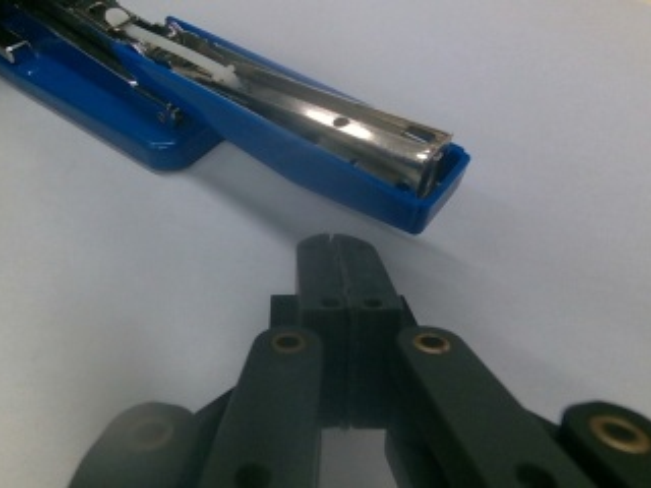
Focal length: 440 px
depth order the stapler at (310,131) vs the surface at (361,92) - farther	surface at (361,92)
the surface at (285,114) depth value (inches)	4.6
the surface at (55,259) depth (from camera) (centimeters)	12.7
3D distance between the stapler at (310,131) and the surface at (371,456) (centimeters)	8.0
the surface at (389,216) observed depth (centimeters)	11.1
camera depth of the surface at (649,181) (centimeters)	16.2
